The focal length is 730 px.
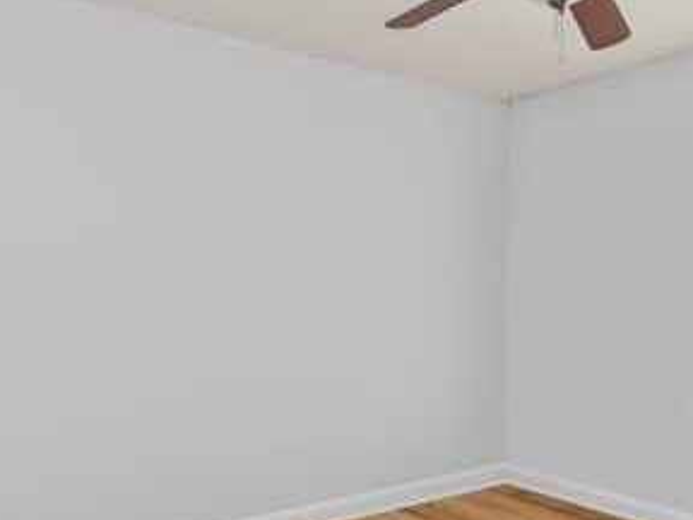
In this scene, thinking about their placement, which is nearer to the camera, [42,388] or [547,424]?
[42,388]

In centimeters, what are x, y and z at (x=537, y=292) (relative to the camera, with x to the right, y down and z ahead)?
(115, 20, 425)

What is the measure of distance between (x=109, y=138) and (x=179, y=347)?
3.07ft

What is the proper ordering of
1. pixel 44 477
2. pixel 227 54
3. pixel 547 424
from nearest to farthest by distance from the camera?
pixel 44 477, pixel 227 54, pixel 547 424

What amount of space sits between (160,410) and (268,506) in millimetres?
741

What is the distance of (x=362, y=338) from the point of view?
3846 millimetres

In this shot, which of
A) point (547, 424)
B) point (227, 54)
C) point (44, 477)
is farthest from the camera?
point (547, 424)

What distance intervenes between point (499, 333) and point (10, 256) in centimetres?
272

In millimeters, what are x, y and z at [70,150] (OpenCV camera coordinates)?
(-1099, -430, 3078)

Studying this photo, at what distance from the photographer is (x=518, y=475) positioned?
4.28 metres

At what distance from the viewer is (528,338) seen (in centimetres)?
431

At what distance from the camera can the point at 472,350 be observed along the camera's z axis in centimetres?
429

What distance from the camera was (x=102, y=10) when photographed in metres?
3.17

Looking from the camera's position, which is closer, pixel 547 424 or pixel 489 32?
pixel 489 32

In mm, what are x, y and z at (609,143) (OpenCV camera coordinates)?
(1428, -622, 3871)

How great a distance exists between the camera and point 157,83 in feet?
10.8

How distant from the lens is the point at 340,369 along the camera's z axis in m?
3.76

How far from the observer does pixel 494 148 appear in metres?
4.44

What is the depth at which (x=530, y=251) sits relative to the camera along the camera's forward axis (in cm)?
432

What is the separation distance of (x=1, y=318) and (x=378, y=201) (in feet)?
6.27

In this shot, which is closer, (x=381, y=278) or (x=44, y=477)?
(x=44, y=477)

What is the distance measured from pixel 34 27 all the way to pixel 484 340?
2.81 m

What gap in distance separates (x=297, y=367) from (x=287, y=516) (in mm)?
732
